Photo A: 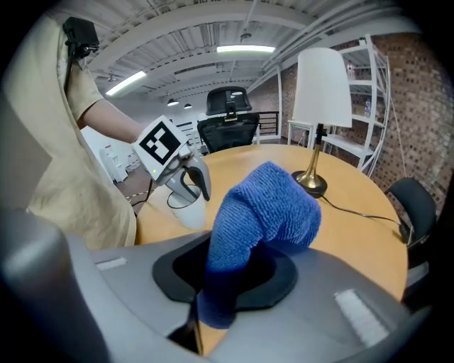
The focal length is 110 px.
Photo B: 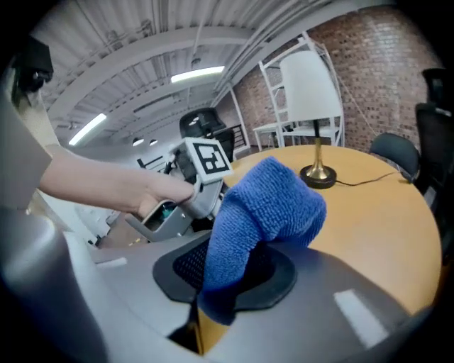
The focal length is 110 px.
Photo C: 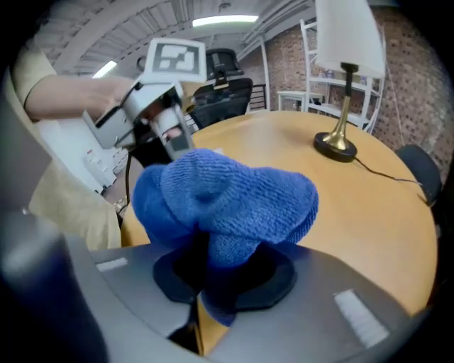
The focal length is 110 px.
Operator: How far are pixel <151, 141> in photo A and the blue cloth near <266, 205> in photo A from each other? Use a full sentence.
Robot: Between pixel <151, 141> in photo A and the blue cloth near <266, 205> in photo A, the distance is 7.0 inches.
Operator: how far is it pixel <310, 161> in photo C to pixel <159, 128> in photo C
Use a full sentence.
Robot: Going straight from pixel <310, 161> in photo C to pixel <159, 128> in photo C covers 11.4 inches.
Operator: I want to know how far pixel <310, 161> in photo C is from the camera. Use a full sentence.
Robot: In camera coordinates, pixel <310, 161> in photo C has a depth of 8.4 inches.
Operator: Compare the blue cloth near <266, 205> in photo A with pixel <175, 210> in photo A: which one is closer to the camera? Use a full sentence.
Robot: Depth-wise, of the blue cloth near <266, 205> in photo A and pixel <175, 210> in photo A, the nearer is the blue cloth near <266, 205> in photo A.
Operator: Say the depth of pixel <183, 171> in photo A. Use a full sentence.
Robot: The camera's distance to pixel <183, 171> in photo A comes out to 8.4 inches.
